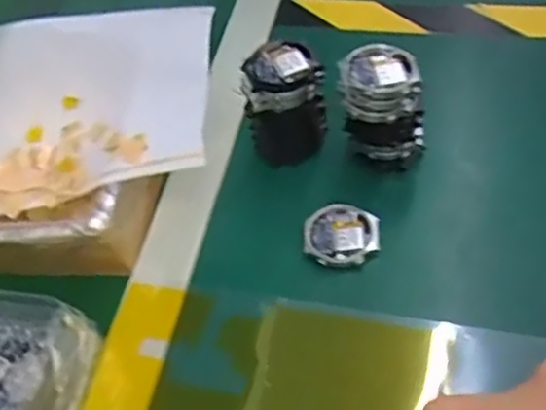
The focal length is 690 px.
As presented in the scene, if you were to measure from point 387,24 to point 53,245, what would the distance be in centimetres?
33.1

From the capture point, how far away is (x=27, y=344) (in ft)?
1.380

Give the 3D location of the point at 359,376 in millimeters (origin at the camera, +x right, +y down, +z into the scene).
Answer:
(52, 103, 417)

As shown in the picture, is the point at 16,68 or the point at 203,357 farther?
the point at 16,68

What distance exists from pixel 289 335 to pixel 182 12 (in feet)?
0.862

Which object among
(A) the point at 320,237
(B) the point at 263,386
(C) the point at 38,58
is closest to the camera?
(B) the point at 263,386

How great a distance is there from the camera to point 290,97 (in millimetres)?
464

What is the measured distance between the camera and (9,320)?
430 millimetres

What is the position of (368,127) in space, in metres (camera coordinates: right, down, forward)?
(0.064, -0.052, 0.458)

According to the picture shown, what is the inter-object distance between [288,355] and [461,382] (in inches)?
4.14

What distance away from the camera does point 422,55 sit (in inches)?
22.59

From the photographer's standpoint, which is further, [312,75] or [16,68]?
[16,68]

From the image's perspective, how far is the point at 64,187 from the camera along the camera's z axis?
0.487 metres

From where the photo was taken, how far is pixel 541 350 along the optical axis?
40.8 cm

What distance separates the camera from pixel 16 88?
546mm

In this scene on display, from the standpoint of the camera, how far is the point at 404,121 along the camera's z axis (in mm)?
459

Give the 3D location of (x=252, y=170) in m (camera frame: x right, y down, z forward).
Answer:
(-0.015, -0.026, 0.535)

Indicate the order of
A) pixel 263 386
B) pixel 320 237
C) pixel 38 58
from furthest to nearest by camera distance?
pixel 38 58 > pixel 320 237 > pixel 263 386

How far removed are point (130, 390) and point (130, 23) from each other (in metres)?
0.270

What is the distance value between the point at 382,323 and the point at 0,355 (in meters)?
0.225

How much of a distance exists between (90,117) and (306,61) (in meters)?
0.166

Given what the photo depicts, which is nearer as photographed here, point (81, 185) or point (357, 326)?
point (357, 326)

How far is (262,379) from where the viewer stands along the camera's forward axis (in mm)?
427
